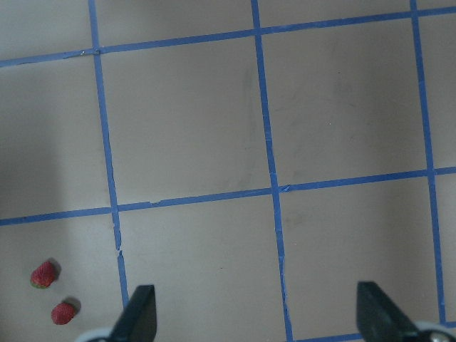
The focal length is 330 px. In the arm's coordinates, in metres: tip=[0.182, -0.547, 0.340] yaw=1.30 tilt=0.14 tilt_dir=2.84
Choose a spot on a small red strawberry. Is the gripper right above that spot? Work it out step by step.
Small red strawberry: at (43, 276)
Where the gripper would land: (239, 217)
Offset right in the image ≈ -0.284 m
Offset up in the image ≈ -0.076 m
Image right, in the arm's axes = (cos(yaw), sin(yaw)) = (cos(1.30), sin(1.30)) = (0.267, 0.964)
Image up, in the arm's axes = (-sin(yaw), cos(yaw)) = (-0.964, 0.267)
Move = offset right × image right + offset up × image up = -0.284 × (0.267, 0.964) + (-0.076) × (-0.964, 0.267) = (-0.003, -0.294) m
New position = tip + move = (0.182, -0.547) + (-0.003, -0.294) = (0.179, -0.841) m
Distance to move = √((-0.003)² + (-0.294)²) = 0.294 m
Lined up (within 0.02 m)? 0.294 ≥ 0.02, so no
